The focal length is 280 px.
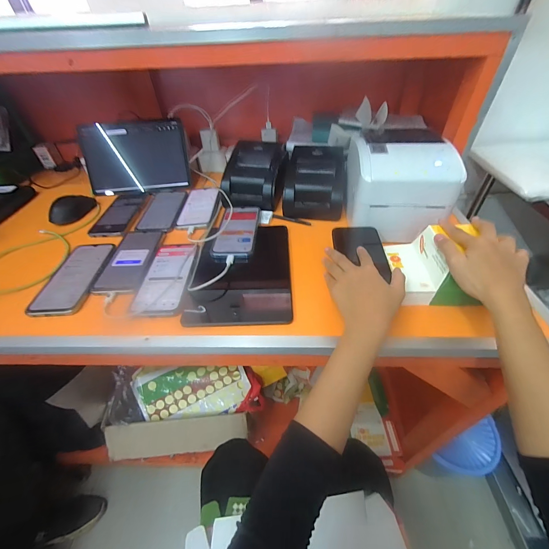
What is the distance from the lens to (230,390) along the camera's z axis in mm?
815

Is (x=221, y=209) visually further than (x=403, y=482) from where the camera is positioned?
No

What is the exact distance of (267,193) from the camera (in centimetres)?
60.2

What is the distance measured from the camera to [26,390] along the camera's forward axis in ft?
2.145

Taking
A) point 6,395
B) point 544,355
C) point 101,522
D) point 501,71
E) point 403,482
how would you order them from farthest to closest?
point 403,482 → point 101,522 → point 6,395 → point 501,71 → point 544,355

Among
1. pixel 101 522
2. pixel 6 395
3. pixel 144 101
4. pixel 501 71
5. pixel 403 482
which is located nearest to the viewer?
pixel 501 71

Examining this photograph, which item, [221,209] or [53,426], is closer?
[221,209]

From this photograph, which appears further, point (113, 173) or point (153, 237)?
point (113, 173)

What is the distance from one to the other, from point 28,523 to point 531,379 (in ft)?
4.181

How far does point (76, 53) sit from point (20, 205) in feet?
1.318

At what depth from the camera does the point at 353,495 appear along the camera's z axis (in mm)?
451

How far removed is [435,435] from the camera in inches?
25.47

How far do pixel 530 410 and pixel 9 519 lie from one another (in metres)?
1.215

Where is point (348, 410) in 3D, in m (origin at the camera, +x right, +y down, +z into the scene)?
(0.080, 0.145, 0.295)

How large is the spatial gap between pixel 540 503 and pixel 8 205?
1.047 meters

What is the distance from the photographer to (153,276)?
1.550ft

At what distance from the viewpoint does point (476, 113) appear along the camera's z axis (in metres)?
0.518

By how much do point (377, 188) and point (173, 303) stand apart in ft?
1.240

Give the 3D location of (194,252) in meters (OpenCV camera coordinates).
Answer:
(-0.149, -0.042, 0.515)

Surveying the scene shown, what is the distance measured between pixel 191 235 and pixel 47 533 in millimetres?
1009

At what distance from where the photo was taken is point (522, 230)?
1.136 m

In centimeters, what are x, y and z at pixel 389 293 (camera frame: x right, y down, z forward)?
(14.5, 2.4, 34.6)

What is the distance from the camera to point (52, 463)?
2.693 feet
